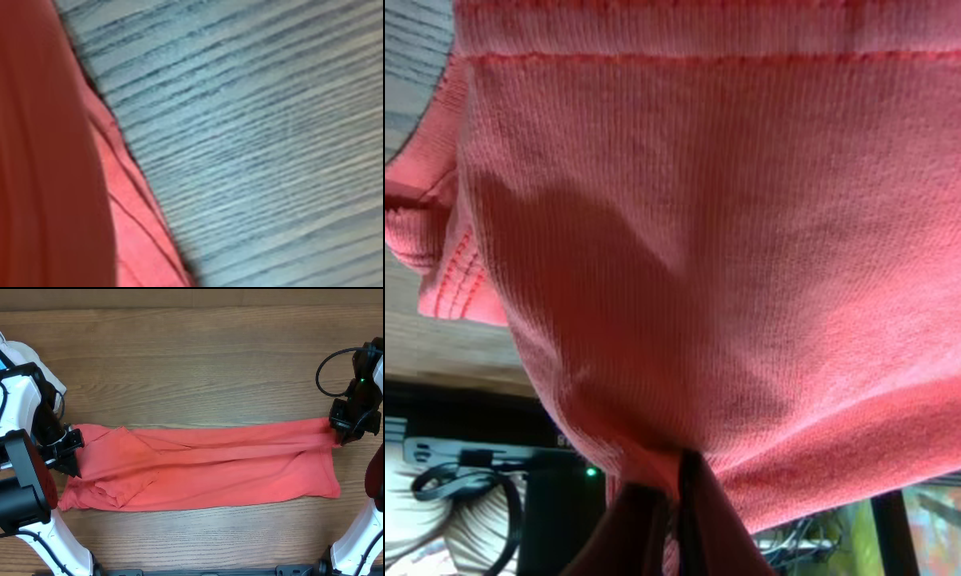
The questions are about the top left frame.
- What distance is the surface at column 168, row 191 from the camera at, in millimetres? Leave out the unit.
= 175
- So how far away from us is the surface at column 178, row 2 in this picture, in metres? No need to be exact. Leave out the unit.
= 0.14
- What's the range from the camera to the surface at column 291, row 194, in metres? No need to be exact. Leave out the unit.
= 0.19
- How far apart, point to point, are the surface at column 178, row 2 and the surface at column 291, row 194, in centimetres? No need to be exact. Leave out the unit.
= 8
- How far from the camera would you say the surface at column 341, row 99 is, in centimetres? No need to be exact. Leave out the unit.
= 17
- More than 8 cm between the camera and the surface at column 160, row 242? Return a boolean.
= True
